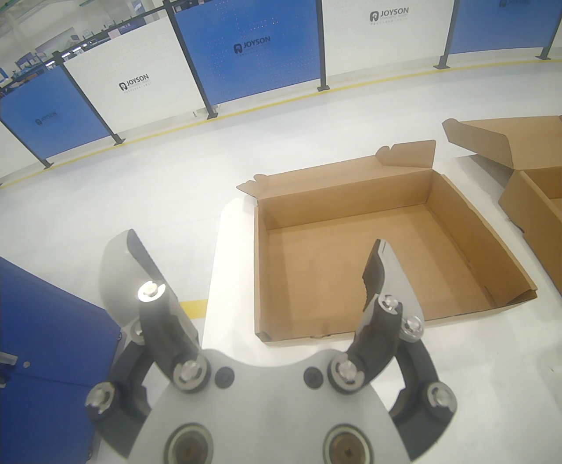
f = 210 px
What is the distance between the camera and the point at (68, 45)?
I'd say 7.2 feet.
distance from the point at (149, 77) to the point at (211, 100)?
My estimate is 2.5 feet.
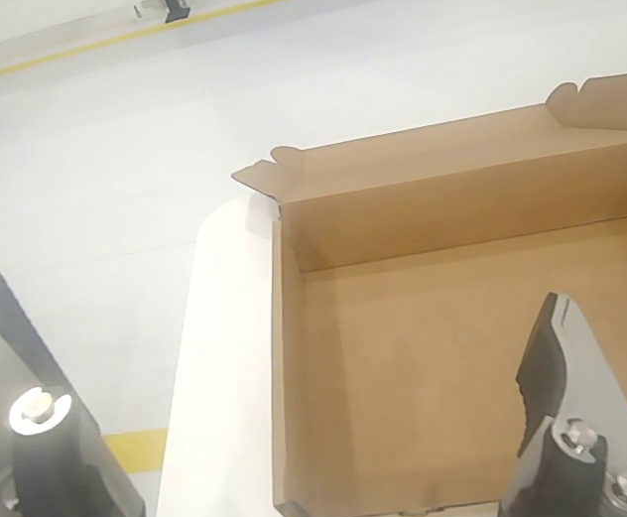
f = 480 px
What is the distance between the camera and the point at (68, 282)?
I'd say 5.2 feet.
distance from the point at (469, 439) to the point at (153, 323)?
My estimate is 4.1 feet.
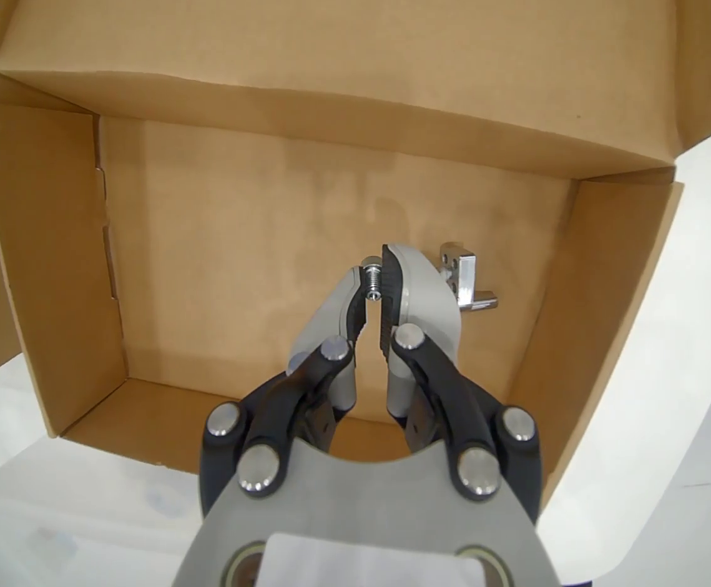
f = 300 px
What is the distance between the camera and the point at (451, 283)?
I'd say 0.6 feet.
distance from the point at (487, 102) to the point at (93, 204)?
My estimate is 0.8 feet.
